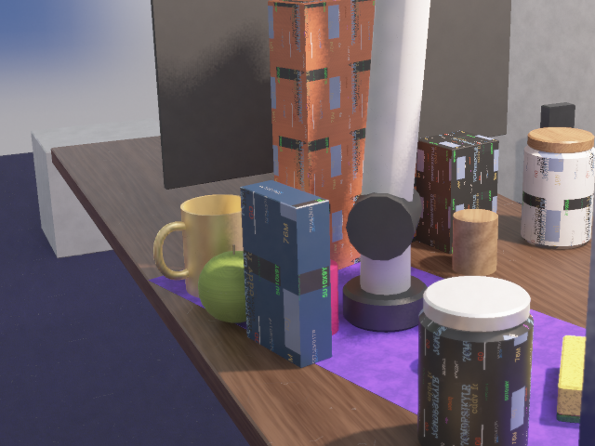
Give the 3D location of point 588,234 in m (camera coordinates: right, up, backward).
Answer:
(0.360, -0.014, -1.245)

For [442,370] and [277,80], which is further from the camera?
[277,80]

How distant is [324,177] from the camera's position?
1.14m

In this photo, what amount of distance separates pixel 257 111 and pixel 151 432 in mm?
1396

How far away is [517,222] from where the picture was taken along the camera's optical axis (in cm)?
134.5

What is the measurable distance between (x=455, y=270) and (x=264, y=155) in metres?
0.31

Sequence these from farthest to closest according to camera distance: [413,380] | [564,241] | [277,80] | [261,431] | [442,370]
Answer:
[564,241] > [277,80] > [413,380] > [261,431] > [442,370]

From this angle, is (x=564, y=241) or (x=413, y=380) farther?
(x=564, y=241)

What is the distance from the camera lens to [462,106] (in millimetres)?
1461

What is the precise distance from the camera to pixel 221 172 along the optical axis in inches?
51.52

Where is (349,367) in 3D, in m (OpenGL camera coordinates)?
(0.048, -0.136, -0.950)

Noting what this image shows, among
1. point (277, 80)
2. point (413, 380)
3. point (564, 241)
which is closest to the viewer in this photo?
point (413, 380)

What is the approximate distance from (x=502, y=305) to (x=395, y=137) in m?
0.27

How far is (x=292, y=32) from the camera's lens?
109.0 centimetres

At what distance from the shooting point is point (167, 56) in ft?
4.05

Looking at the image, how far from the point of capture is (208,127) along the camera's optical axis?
50.53 inches

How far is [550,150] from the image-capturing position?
1205mm

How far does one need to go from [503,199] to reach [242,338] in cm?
57.3

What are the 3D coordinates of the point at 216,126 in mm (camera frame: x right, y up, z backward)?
(-103, 122, -1288)

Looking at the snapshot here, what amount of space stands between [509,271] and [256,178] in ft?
1.75

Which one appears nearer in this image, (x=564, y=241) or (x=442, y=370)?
(x=442, y=370)

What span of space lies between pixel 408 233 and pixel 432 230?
27.3 cm

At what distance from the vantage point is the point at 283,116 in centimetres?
113.4
